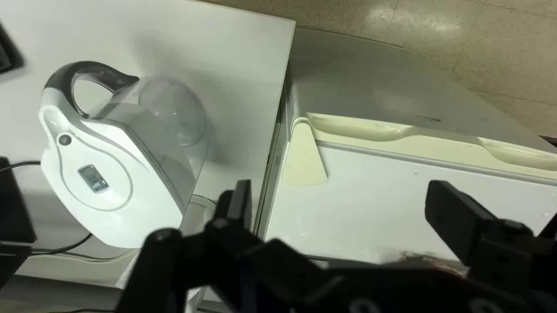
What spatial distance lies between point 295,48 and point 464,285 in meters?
0.90

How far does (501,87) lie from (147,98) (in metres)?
1.48

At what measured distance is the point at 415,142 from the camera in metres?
0.50

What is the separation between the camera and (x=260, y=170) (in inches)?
27.49

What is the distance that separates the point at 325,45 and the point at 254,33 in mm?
526

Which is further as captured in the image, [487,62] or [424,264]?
[487,62]

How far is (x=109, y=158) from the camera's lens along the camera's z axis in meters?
0.36

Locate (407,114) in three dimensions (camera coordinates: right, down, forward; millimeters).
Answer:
(221, -73, 548)

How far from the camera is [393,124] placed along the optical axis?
1.653 feet

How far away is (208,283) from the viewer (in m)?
0.12

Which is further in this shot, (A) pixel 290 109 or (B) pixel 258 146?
(B) pixel 258 146

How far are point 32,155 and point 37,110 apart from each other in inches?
4.57

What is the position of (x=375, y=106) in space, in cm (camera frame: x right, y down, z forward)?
(17.1, -9.0, 56.5)

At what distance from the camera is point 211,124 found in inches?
25.22

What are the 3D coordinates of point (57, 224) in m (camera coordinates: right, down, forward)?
(-0.543, 0.166, 0.784)

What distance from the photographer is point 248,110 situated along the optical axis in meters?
0.62

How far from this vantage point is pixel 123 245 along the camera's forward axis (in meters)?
0.43

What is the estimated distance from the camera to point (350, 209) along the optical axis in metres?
0.56

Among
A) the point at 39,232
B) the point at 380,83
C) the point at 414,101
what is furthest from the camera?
the point at 39,232

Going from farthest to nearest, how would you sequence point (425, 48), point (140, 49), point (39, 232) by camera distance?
1. point (425, 48)
2. point (39, 232)
3. point (140, 49)

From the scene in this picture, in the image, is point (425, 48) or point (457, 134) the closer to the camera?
point (457, 134)

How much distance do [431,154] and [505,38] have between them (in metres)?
1.12

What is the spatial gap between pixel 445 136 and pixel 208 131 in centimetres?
42.8
